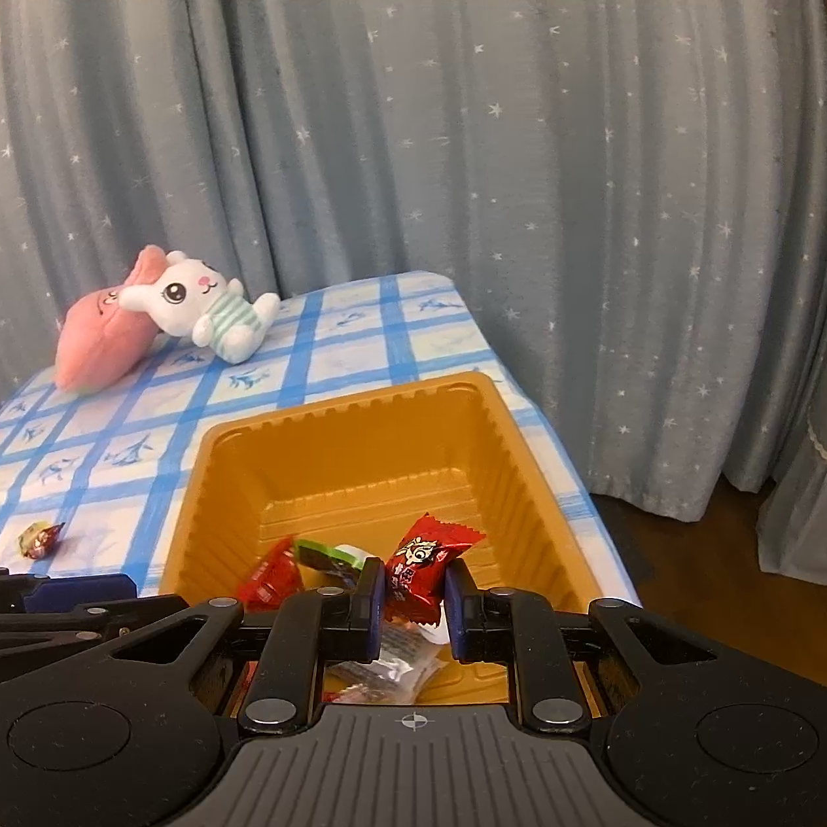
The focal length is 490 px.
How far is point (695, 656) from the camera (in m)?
0.07
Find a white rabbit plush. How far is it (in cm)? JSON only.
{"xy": [191, 299], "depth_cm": 50.3}
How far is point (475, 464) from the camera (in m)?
0.34
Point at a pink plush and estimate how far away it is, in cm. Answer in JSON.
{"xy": [104, 341], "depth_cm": 52.4}
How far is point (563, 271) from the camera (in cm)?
79.9
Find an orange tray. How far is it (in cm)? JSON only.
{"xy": [351, 468], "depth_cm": 35.4}
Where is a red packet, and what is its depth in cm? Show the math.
Pixel: (431, 542)
Edge pixels: (400, 615), (449, 523)
Apparent size = √((449 − 400)² + (615 − 523)²) = 104 px
True size ≈ 3.0 cm
Depth = focal length × true size ÷ apparent size = 490 × 3.0 ÷ 104 = 14.1 cm
